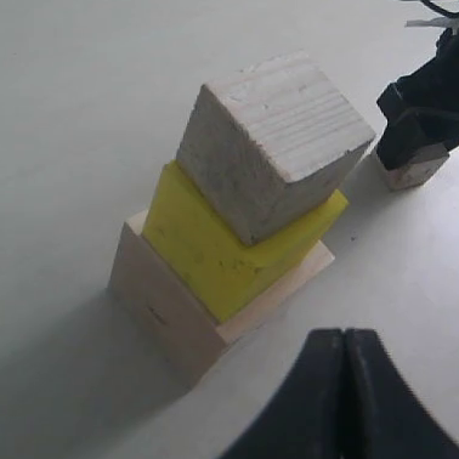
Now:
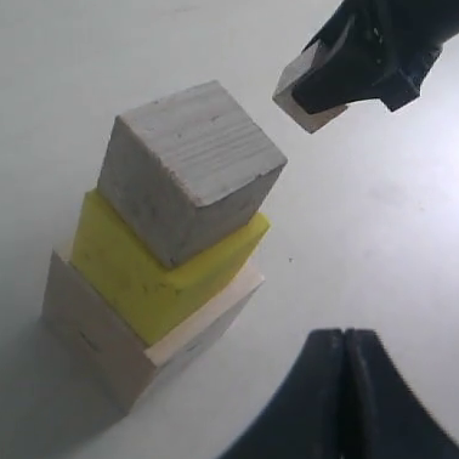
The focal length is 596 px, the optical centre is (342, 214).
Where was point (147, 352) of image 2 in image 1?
[218, 330]
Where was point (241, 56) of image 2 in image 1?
[303, 27]
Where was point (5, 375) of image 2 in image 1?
[74, 346]
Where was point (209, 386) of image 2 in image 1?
[272, 365]
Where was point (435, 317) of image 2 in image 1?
out of view
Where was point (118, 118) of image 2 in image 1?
[204, 86]
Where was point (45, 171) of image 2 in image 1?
[112, 141]
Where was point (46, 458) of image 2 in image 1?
[114, 431]
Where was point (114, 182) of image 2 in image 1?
[195, 154]
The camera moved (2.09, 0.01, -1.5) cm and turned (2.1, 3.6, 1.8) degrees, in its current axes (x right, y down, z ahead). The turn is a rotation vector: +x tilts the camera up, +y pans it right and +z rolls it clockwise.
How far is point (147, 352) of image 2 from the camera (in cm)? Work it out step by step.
In image 1: (218, 330)
Lens distortion: small
Without the rotation = (218, 330) rotated by (-2.1, -3.6, -1.8) degrees = (181, 359)
Shift in x = 181 - 147 = 34 px
Pixels from centre = 181 - 342 = -161 px
Depth = (focal length * move right - pixels from centre * move ahead) / shift = (596 * 2.09 - (-161) * (-1.5)) / 34 = (1245.64 - 241.5) / 34 = 1004.14 / 34 = 29.5 cm
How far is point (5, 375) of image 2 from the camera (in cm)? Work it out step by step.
In image 1: (74, 346)
Lens distortion: too large to triangulate
Depth ≈ 33.2 cm
